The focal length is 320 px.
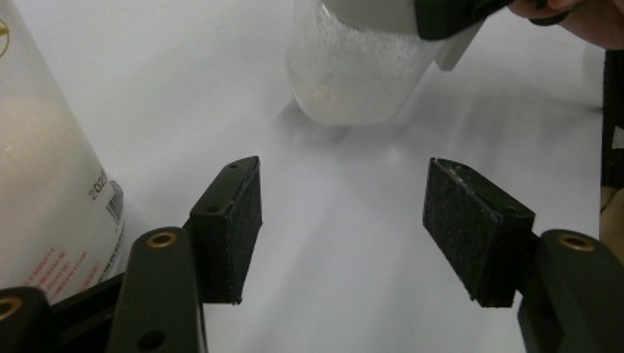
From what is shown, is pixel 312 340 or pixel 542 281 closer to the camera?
pixel 542 281

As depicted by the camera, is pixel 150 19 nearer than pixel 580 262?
No

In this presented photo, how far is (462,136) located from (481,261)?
0.217 m

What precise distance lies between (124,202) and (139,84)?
95mm

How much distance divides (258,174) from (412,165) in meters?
0.163

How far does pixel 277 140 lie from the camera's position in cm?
22.9

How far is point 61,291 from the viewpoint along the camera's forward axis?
0.111 meters

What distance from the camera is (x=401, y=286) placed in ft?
0.636

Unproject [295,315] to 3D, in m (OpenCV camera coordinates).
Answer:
(-0.009, 0.076, 0.174)

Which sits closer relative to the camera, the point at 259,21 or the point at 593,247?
the point at 593,247

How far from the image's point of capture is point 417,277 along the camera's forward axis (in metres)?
0.198

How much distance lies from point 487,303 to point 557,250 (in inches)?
0.87

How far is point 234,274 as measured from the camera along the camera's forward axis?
78mm

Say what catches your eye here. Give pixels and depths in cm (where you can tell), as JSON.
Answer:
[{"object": "pouch", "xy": [46, 183], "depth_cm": 9.8}, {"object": "container", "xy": [353, 75]}]

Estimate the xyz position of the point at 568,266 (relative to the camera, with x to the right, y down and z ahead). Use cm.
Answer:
(4.9, 1.7, 6.0)

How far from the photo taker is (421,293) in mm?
194

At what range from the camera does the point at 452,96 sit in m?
0.290

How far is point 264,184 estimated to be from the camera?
0.210 m
